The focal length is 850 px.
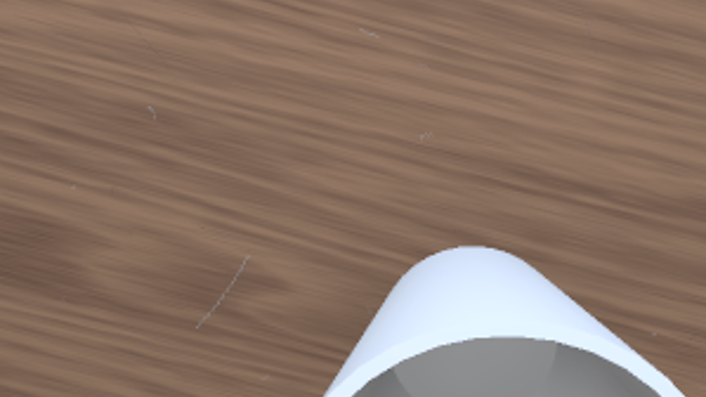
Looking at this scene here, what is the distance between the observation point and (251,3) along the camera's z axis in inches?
9.83

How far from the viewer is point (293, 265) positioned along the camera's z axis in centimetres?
26.1

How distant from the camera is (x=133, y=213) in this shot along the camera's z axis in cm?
26.3

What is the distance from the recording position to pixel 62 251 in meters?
0.267

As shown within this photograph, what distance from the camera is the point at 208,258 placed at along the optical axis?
26.3 cm
